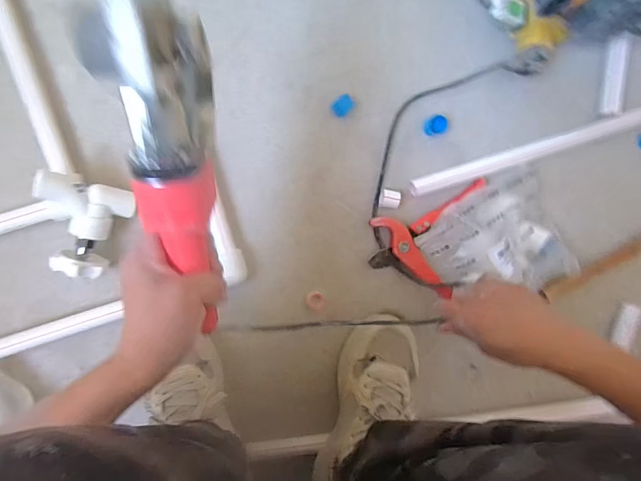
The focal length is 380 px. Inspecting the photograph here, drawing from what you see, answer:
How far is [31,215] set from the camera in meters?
0.467

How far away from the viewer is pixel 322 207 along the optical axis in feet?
1.861

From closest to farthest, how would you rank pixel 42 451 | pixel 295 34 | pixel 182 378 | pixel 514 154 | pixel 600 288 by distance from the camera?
1. pixel 42 451
2. pixel 182 378
3. pixel 295 34
4. pixel 514 154
5. pixel 600 288

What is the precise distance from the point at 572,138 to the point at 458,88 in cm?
19.4

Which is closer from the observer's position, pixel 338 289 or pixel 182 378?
pixel 182 378

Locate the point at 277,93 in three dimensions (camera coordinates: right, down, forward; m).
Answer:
(-0.062, -0.204, 0.532)

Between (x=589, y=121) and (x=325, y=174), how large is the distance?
1.313 feet

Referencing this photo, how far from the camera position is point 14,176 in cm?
51.7

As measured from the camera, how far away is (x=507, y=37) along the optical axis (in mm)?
557

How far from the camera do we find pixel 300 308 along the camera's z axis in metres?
0.574

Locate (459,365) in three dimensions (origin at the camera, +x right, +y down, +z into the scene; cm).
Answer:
(22.0, 20.0, 63.0)

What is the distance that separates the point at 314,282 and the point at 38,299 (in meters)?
0.399

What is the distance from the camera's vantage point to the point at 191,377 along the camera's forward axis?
48.0 cm

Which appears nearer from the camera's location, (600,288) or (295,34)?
(295,34)

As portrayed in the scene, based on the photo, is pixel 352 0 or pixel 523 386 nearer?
pixel 352 0

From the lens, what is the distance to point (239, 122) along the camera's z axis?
0.519 m

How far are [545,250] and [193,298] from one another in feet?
1.662

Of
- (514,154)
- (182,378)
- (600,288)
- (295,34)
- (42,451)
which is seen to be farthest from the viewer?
(600,288)

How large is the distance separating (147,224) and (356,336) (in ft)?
1.207

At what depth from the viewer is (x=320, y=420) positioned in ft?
1.971

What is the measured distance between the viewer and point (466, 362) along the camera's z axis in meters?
0.628

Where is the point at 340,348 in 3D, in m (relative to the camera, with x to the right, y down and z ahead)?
(0.028, 0.164, 0.580)

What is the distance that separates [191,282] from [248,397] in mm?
353
